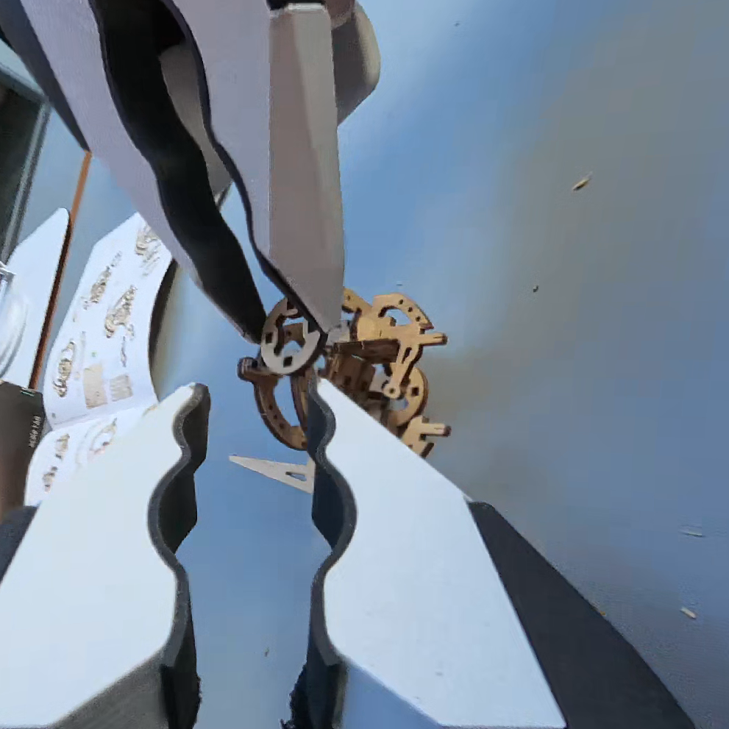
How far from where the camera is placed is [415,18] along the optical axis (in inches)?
10.43

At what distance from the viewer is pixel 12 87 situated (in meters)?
4.300

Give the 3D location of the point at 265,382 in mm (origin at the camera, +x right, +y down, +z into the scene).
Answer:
(-31, 6, 173)

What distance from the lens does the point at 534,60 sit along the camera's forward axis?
21.5 centimetres

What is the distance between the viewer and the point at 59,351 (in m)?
0.388

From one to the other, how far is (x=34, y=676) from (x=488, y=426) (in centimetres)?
13.8

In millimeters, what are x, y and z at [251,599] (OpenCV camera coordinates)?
(-43, 89, 209)

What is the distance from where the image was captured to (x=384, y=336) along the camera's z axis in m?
0.175

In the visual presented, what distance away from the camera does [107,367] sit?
33.1 cm

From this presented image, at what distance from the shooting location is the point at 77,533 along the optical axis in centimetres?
8.0

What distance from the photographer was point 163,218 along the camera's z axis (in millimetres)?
147

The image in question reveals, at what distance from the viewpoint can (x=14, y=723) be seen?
5.3cm

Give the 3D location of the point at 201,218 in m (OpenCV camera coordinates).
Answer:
(-0.043, -0.037, 0.153)
